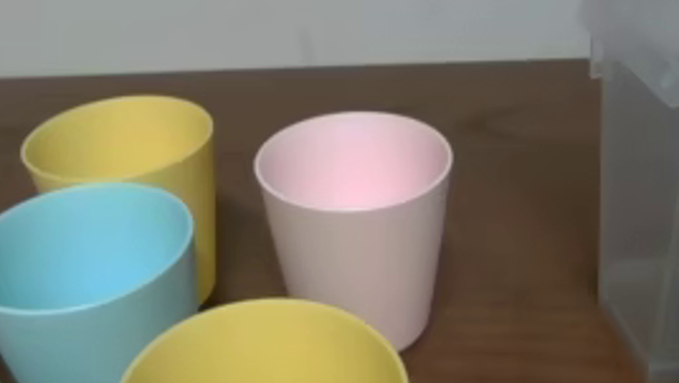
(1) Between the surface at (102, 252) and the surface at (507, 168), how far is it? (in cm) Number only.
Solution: 23.9
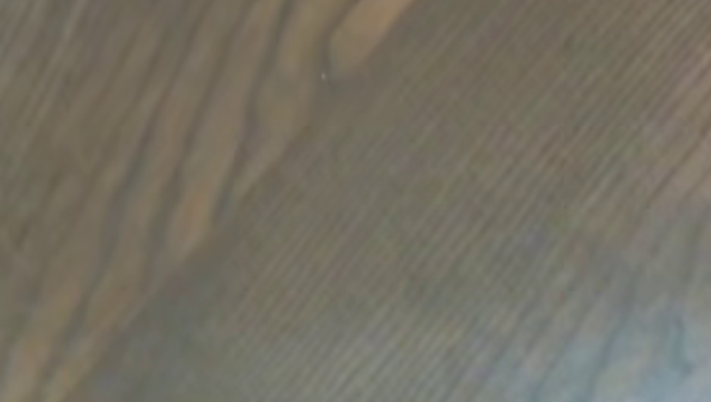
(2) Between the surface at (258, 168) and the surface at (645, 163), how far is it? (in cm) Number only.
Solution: 15.3
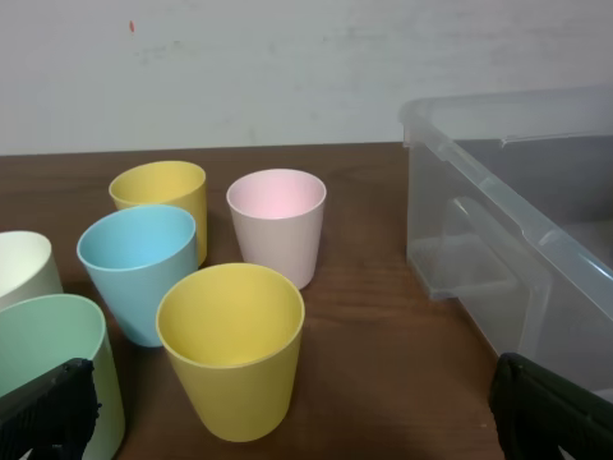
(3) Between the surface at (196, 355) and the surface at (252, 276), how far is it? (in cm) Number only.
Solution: 5.9
